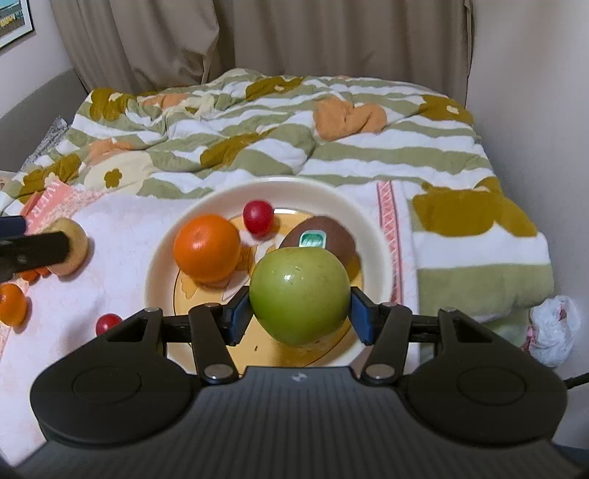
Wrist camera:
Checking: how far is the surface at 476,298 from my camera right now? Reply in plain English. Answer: Roughly 31.7 centimetres.
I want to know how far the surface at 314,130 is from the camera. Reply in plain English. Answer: 69.4 centimetres or so.
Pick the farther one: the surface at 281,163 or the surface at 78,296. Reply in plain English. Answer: I think the surface at 281,163.
